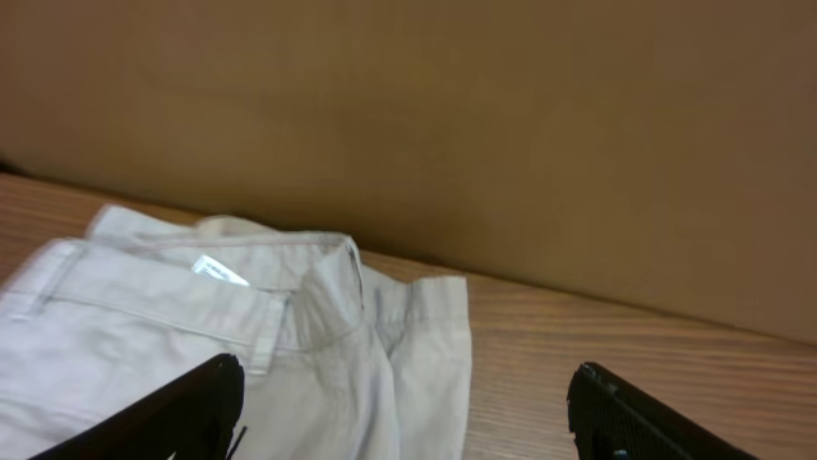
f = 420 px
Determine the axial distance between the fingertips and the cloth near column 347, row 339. 125mm.
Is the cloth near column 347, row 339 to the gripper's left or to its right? Left.
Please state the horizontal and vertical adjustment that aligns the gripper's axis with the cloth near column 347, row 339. Left 38mm and down 96mm.
